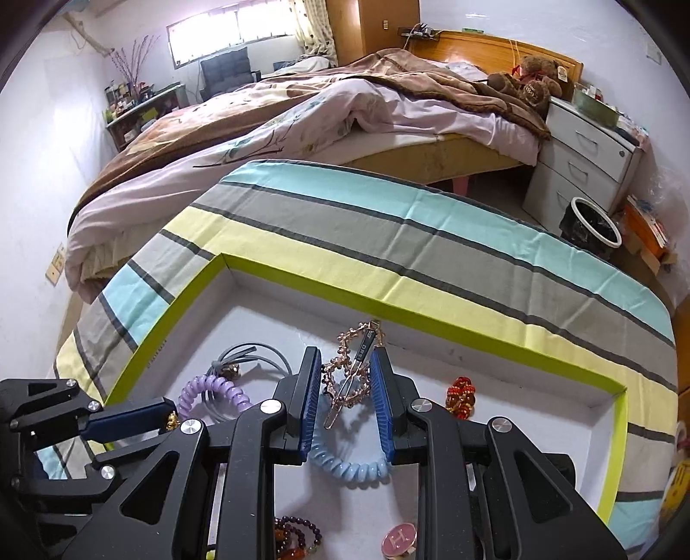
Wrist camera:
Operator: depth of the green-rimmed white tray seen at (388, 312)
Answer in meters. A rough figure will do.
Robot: 0.13 meters
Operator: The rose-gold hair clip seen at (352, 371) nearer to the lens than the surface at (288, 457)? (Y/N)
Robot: N
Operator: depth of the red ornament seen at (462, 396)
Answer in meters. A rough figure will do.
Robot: 0.12 meters
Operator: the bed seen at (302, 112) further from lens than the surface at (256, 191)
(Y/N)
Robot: Y
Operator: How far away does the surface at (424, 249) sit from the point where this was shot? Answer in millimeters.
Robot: 193 millimeters
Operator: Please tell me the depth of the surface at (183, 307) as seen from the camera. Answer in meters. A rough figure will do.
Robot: 0.15 meters
